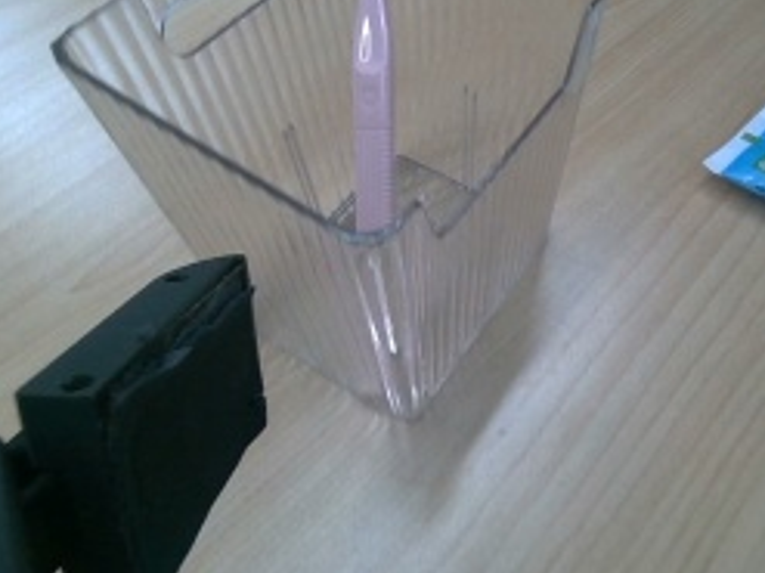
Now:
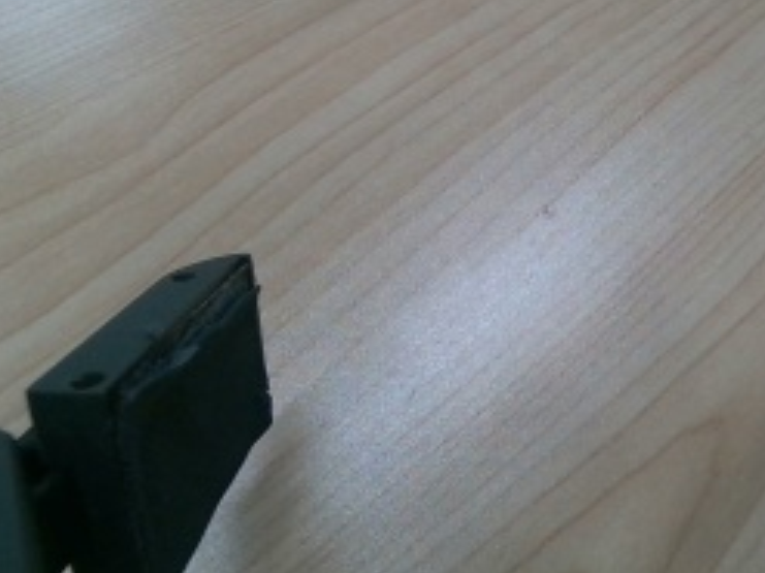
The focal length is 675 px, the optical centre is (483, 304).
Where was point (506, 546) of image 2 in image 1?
out of view
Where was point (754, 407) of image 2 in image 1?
out of view
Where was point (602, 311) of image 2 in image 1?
out of view
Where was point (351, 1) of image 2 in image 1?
out of view
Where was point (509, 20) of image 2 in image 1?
[522, 568]
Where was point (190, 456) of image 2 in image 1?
on the gripper
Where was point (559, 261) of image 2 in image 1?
out of view
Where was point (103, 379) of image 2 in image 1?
on the gripper
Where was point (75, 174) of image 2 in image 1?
out of view
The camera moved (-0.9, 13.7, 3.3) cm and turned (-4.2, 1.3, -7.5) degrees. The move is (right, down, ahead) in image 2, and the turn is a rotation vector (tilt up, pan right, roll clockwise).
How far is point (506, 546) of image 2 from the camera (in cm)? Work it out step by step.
Same point in image 1: out of view, so can't triangulate
Depth by eye ≈ 11.2 cm
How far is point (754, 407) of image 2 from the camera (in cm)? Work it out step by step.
Same point in image 1: out of view, so can't triangulate
Depth by eye ≈ 12.9 cm
